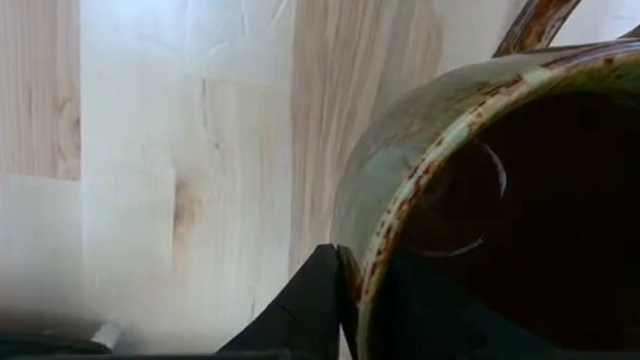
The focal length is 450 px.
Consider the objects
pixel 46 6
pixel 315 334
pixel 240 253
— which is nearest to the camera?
pixel 315 334

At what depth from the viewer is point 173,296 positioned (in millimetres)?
234

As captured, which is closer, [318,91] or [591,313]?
[591,313]

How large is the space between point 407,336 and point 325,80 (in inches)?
5.70

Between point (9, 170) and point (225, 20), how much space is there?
12.4cm

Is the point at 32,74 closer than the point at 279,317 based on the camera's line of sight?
No

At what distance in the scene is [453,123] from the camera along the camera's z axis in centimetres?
8.1

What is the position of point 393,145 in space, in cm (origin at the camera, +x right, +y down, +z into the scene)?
(1.6, -0.7, 9.8)

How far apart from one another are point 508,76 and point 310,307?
0.183 feet

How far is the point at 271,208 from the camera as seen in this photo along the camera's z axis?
22.1cm

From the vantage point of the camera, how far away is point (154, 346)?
24.3 cm

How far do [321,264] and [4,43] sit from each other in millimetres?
185

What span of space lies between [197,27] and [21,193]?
11.6 centimetres

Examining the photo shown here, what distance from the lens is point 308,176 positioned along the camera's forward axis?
0.22m

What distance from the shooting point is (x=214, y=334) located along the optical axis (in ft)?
0.80

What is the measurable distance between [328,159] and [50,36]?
13.2 cm

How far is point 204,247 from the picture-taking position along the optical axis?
8.89 inches

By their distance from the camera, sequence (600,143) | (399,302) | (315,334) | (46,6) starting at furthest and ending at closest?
(46,6)
(600,143)
(399,302)
(315,334)

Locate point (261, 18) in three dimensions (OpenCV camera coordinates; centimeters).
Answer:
(-2.5, -6.9, 19.5)

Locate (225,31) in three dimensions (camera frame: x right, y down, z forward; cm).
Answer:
(-4.1, -6.4, 19.5)

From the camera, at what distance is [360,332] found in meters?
0.08

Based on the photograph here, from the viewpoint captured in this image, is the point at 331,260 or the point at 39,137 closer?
the point at 331,260

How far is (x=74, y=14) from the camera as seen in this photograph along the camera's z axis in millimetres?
190
